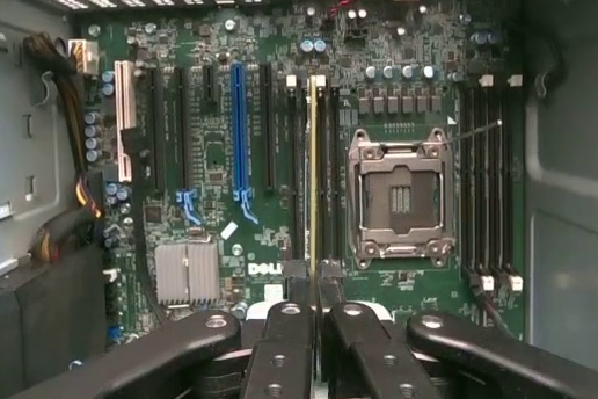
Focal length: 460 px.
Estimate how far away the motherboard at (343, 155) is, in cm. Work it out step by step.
Physical size: about 31.5 cm
Edges: (88, 159), (521, 153)
Apparent size = sqrt((521 - 88)^2 + (159 - 153)^2) = 433 px
Depth = focal length * physical size / apparent size = 460 * 31.5 / 433 = 33.5 cm
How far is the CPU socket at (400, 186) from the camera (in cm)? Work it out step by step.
Physical size: about 8.4 cm
Edges: (399, 142), (402, 257)
Apparent size = sqrt((402 - 399)^2 + (257 - 142)^2) = 115 px
Depth = focal length * physical size / apparent size = 460 * 8.4 / 115 = 33.6 cm
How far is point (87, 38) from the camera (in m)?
0.335
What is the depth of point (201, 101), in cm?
33.4
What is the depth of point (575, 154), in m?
0.279
